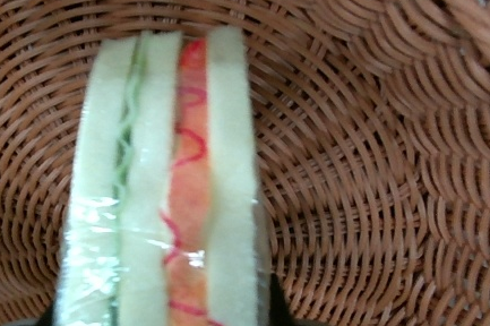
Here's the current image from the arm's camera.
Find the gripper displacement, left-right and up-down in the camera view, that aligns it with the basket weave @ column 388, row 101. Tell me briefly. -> About 0.076m to the right and 0.071m up.
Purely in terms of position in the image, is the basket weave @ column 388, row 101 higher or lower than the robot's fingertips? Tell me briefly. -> The basket weave @ column 388, row 101 is higher in the image.
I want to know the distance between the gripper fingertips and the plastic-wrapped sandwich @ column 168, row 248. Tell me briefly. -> The gap is 0.060m.
